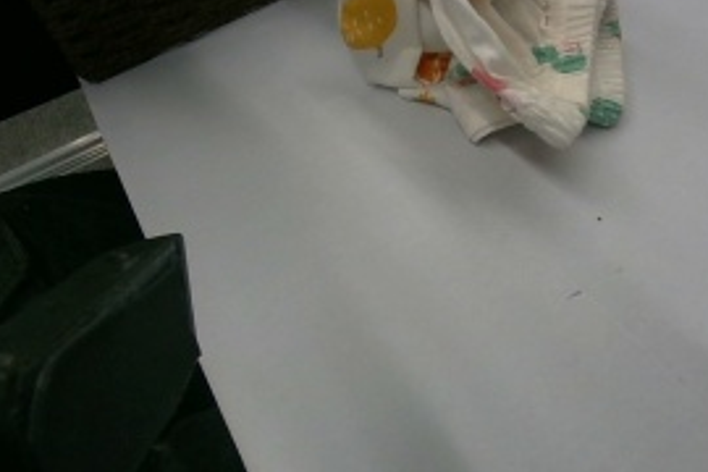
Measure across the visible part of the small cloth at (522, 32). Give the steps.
True size ≈ 12.7 cm
Edge pixels: (349, 47), (618, 25)
Size in the image = √((618 - 349)² + (47 - 25)²) = 270 px
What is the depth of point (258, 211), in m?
0.24
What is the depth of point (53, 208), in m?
0.27
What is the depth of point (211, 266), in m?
0.23
